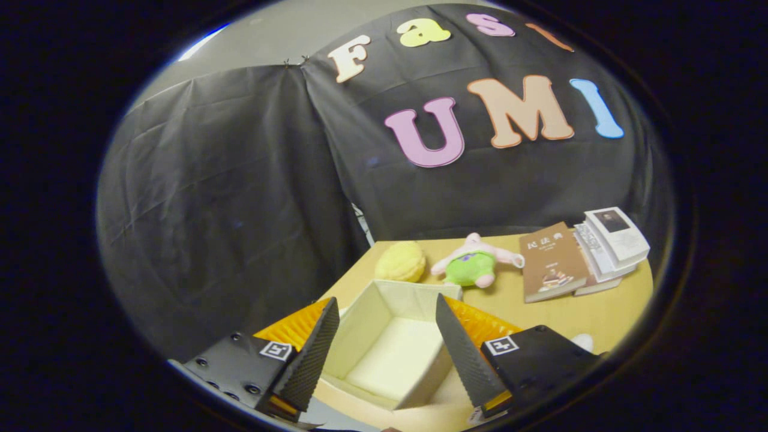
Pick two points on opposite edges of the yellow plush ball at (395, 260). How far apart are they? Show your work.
True size ≈ 15.1 cm
Edge pixels: (379, 259), (426, 263)
Size in pixels = √((426 - 379)² + (263 - 259)²) = 47 px
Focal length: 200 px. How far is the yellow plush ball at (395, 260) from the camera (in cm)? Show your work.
Depth = focal length · true size / size in pixels = 200 · 15.1 / 47 = 64.3 cm
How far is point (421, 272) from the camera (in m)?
0.575
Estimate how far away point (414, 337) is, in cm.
37.6
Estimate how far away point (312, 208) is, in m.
0.866
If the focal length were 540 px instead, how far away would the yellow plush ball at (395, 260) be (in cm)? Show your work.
Depth = focal length · true size / size in pixels = 540 · 15.1 / 47 = 173.5 cm
